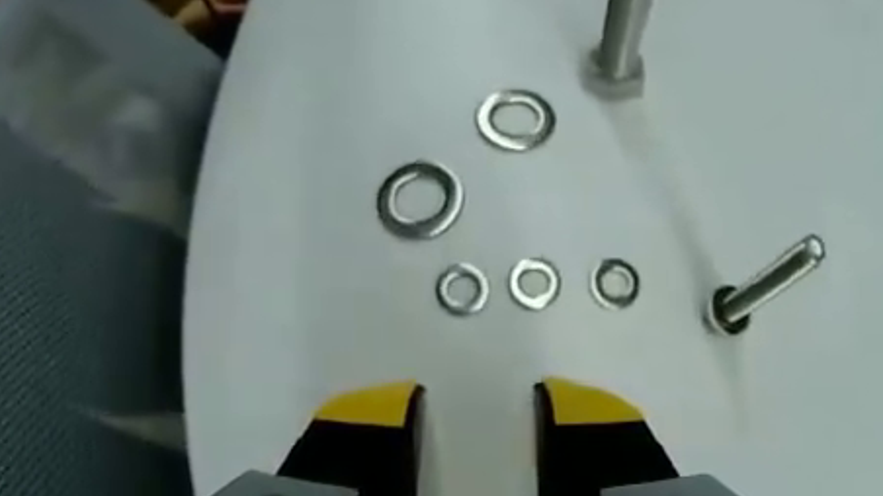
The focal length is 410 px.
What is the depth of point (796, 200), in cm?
15.3
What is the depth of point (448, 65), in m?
0.213
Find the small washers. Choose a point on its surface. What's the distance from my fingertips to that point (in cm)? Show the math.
Where the fingertips would meet: at (475, 392), depth ≈ 12.5 cm
Small washers: at (532, 282), depth ≈ 14.9 cm
Ahead = object depth − fingertip depth = 14.9 − 12.5 = 2.4 cm
Right of the fingertips ≈ 2.2 cm
Down from the fingertips ≈ -3.3 cm
Total distance = √(ahead² + right² + down²) = √(2.4² + 2.2² + (-3.3)²) = 4.6 cm
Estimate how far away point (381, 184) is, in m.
0.176
